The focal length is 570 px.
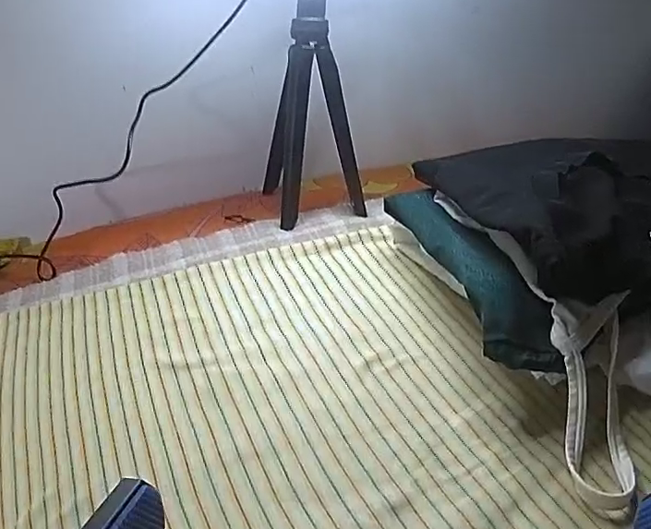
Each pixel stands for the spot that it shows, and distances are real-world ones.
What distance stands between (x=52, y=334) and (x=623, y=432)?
15.27 inches

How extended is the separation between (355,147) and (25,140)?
330 mm

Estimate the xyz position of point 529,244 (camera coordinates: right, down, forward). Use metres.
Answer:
(0.110, -0.012, 0.294)

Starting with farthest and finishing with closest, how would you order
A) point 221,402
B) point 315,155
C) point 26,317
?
point 315,155
point 26,317
point 221,402

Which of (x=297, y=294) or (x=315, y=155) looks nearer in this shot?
(x=297, y=294)

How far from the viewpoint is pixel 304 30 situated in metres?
0.445

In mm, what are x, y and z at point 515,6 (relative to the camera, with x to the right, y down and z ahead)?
(206, -296, 569)

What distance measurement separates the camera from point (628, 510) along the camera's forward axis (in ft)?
0.791

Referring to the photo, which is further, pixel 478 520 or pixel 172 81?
pixel 172 81

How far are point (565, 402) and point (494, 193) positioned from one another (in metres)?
0.137

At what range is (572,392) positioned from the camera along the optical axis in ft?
0.938

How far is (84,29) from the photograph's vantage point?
0.423m

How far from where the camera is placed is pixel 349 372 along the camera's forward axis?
343 mm

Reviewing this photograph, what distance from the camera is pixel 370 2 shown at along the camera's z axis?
20.44 inches

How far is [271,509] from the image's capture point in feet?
0.859

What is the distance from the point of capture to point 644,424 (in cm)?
28.7

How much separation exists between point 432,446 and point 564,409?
0.280ft

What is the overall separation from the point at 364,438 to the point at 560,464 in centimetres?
10.9

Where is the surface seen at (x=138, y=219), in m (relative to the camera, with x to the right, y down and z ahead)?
(-0.181, -0.045, 0.527)

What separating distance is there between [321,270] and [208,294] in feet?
0.291

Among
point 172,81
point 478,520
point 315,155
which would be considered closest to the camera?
point 478,520

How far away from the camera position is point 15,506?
10.12 inches

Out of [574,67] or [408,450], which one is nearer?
[408,450]
